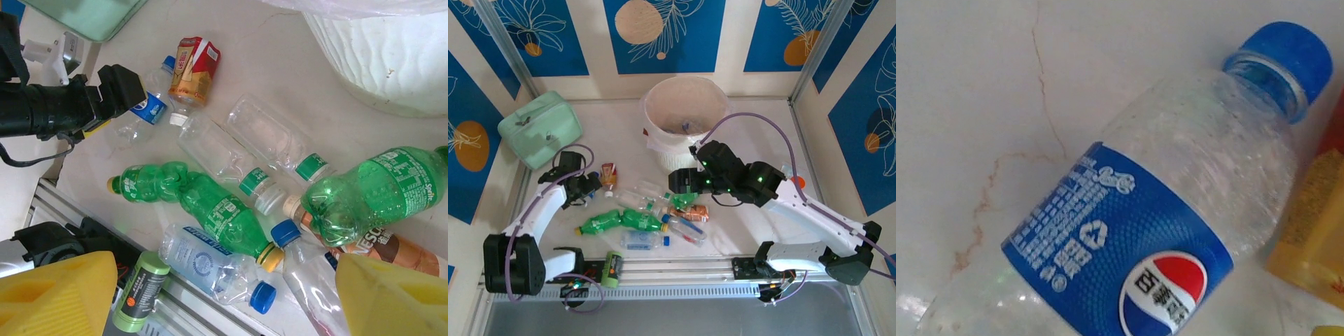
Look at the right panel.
* **range to the blue-label bottle located at 1125,293:** 0.096 metres
* **closer one (point 899,134, point 996,284):** Point 996,284
* **point 1091,95 vs point 1114,141 farther:** Point 1091,95
* **far object point 1335,278 vs point 910,258:** Point 910,258
